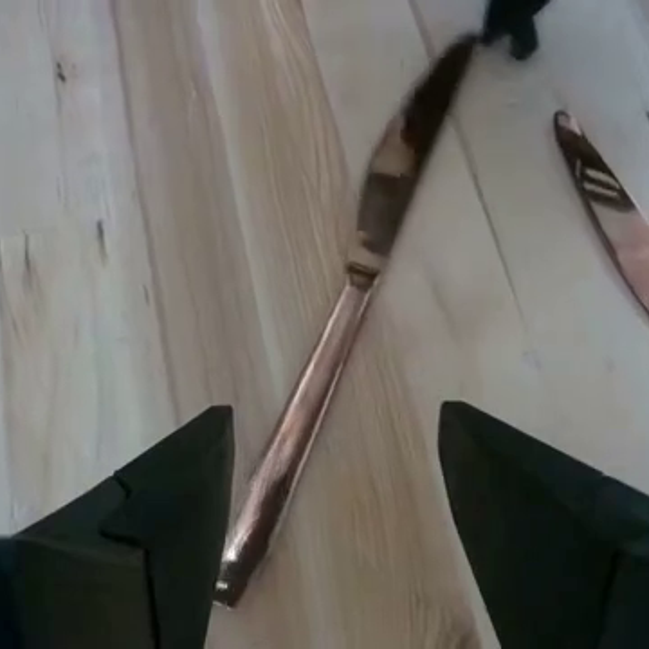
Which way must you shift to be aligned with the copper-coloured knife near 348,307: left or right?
Right.
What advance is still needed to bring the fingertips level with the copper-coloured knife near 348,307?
Around 9.5 cm.
